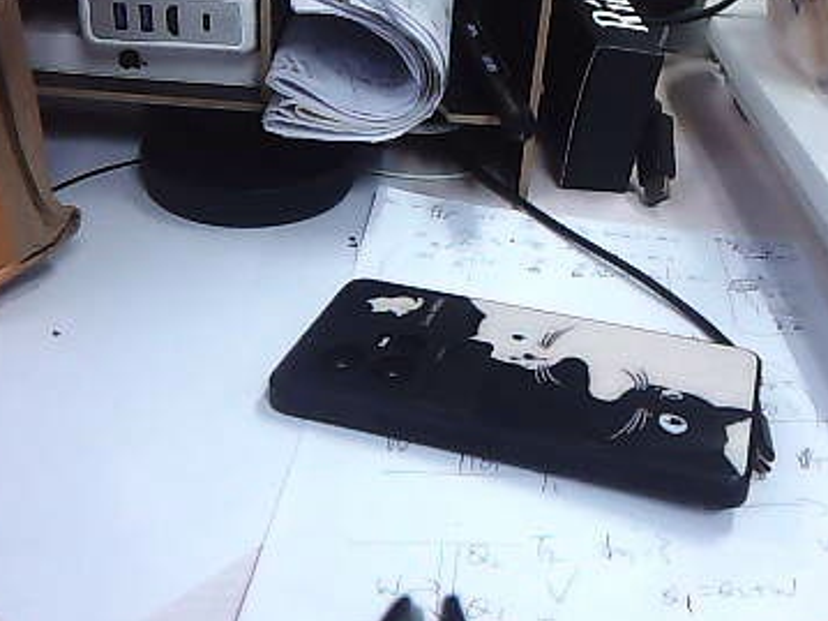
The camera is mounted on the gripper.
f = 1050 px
How far is the phone in front of your fingers, counting only the direction they point? Tell me briefly.
Answer:
Approx. 8.5 inches.
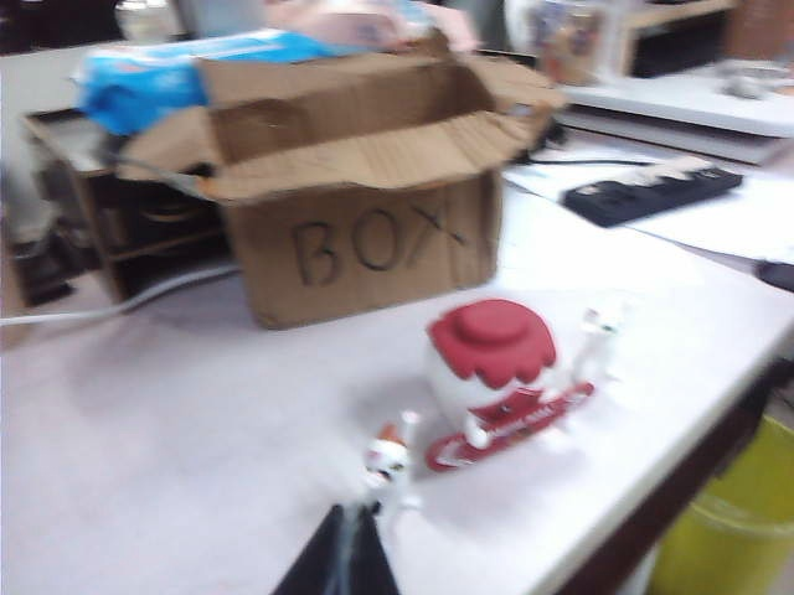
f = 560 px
How far is the paper box at pixel <360, 211> in front of your fingers, counting only the direction they point? Tell me briefly.
Answer:
Approx. 11.6 inches.
